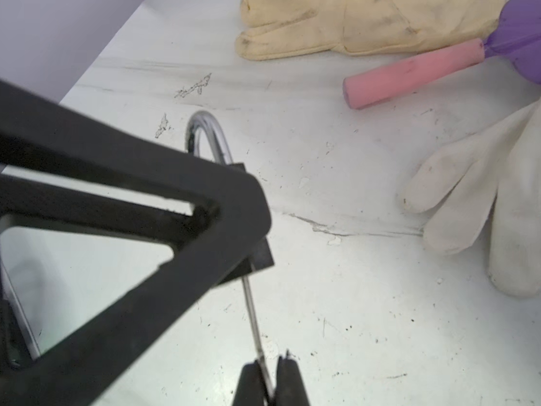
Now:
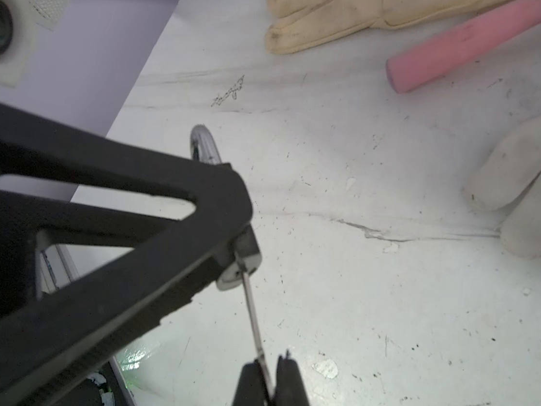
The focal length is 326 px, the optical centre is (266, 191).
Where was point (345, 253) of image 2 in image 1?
[294, 244]
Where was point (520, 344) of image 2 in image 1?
[432, 324]
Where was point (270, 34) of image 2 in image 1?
[241, 39]
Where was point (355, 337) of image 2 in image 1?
[296, 320]
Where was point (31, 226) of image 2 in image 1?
moved
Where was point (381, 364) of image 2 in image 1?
[318, 344]
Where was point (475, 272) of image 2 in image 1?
[402, 264]
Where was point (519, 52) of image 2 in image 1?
[446, 89]
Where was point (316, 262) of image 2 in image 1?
hidden
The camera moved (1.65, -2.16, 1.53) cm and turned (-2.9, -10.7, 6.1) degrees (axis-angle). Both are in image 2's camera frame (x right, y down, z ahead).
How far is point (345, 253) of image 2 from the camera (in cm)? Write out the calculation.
Match in image 1: (294, 244)
Lens distortion: small
Without the rotation = (294, 244) rotated by (2.9, 10.7, -6.1) degrees = (361, 222)
Shift in y = 222 - 253 = -31 px
Pixels from centre = 222 - 191 = 31 px
Depth = (focal length · move down - pixels from centre · move ahead) / shift = (326 · (-2.16) - 31 · 1.53) / (-31) = (-704.16 - 47.43) / (-31) = -751.59 / (-31) = 24.2 cm
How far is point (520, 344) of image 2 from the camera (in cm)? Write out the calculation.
Match in image 1: (432, 324)
Lens distortion: small, but non-square pixels can throw off triangulation
Estimated depth ≈ 18.3 cm
